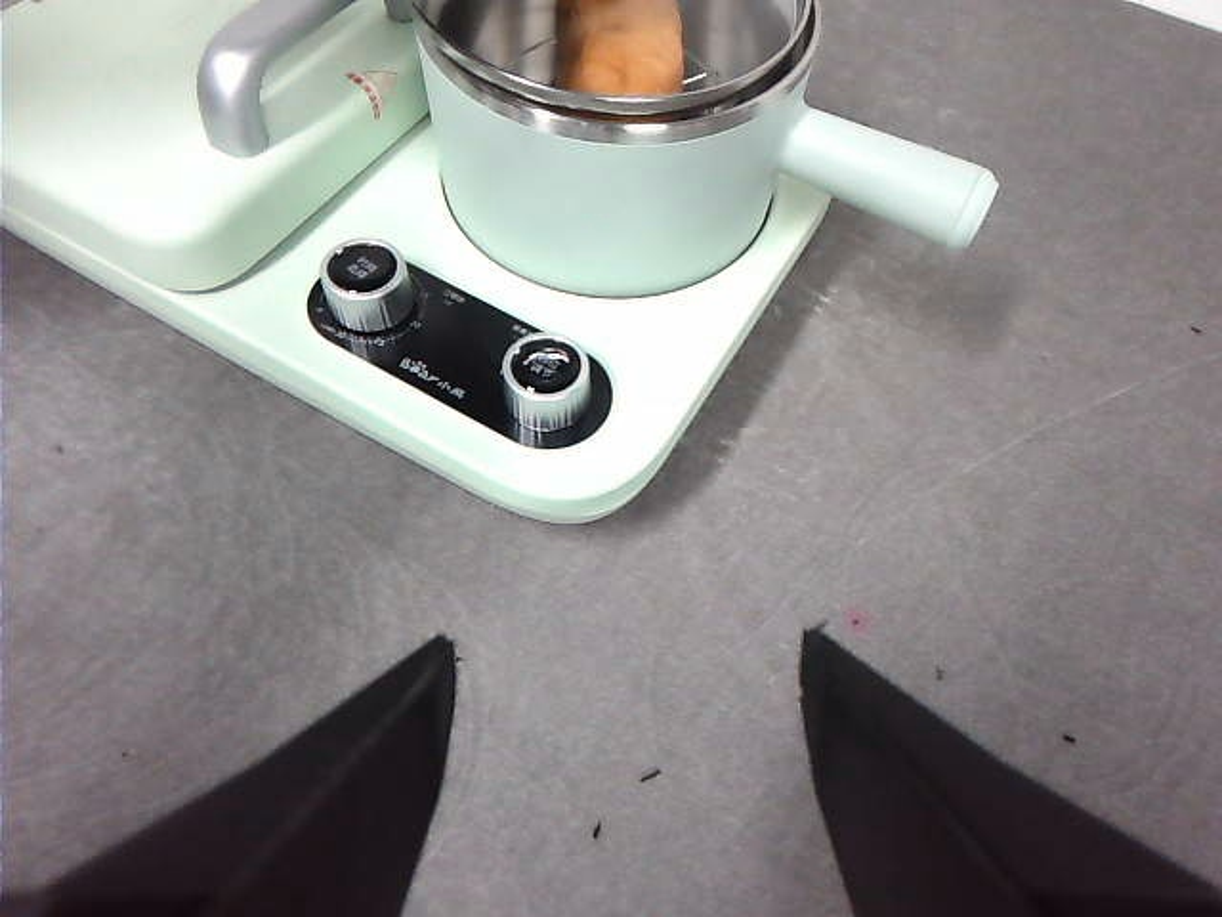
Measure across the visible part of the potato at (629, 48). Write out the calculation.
Actual span: about 4.8 cm
Opposite edges: (558, 48), (682, 48)
Span in pixels = 682 - 558 = 124 px
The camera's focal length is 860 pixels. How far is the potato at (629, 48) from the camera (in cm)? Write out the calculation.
Distance = focal length * actual span / span in pixels = 860 * 4.8 / 124 = 33.3 cm
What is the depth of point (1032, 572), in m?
0.375
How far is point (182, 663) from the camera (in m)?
0.329
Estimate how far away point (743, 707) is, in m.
0.336
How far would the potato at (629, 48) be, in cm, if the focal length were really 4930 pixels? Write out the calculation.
Distance = focal length * actual span / span in pixels = 4930 * 4.8 / 124 = 190.8 cm
